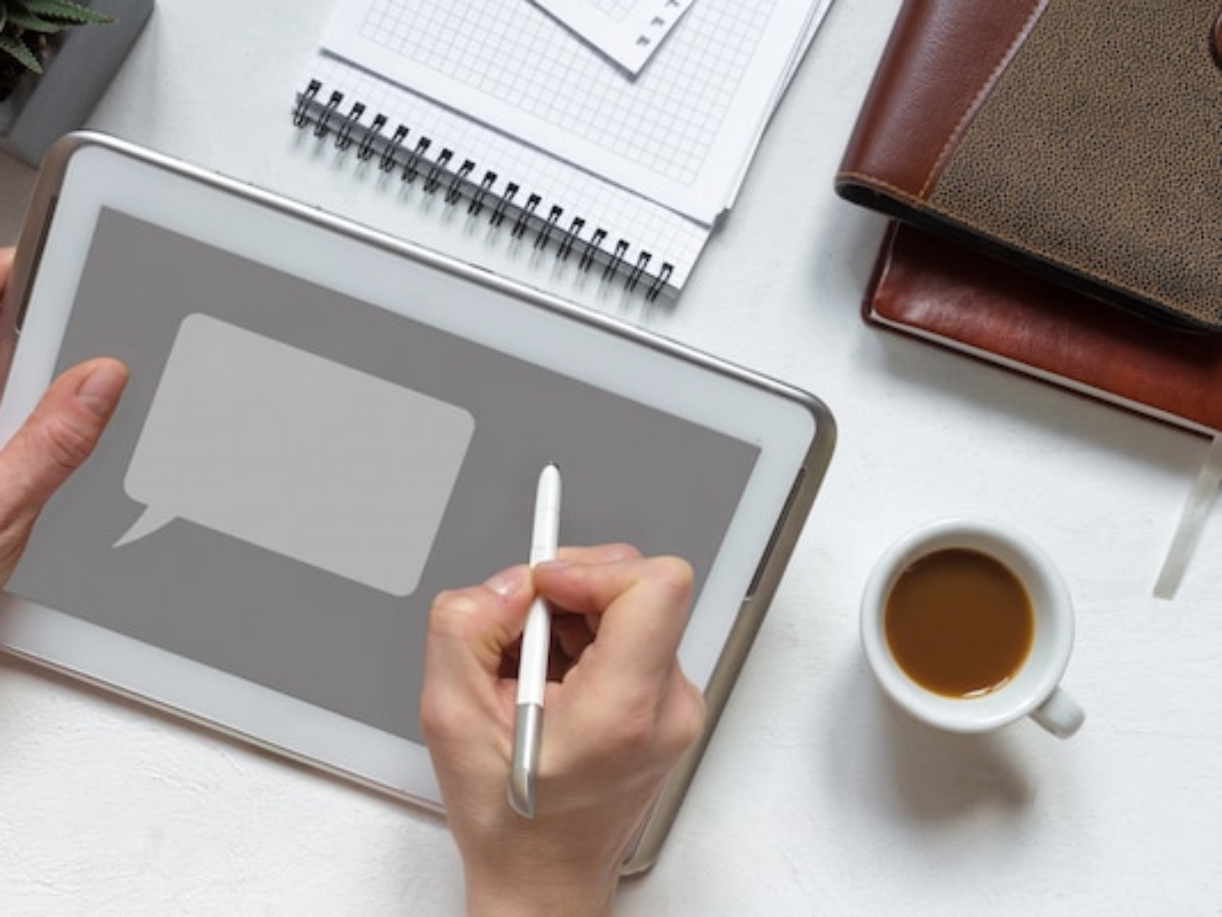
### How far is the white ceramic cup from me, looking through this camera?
Around 63.6 centimeters.

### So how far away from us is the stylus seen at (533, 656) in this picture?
Around 56.3 centimeters.

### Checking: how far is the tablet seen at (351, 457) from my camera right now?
Around 63.9 centimeters.

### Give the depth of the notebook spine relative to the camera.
Around 66.4 centimeters.

